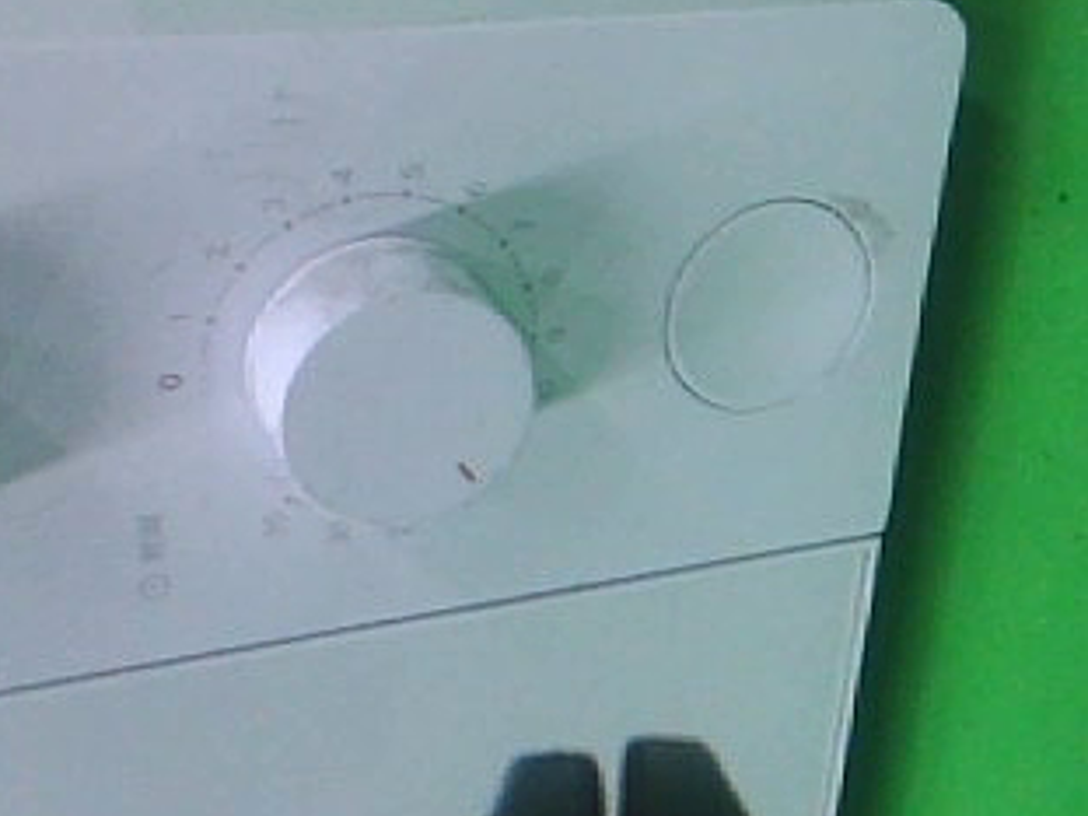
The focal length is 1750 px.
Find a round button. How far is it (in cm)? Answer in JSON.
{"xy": [771, 295], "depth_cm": 25.6}
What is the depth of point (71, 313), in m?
0.23
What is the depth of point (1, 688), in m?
0.25
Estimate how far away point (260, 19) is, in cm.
22.0
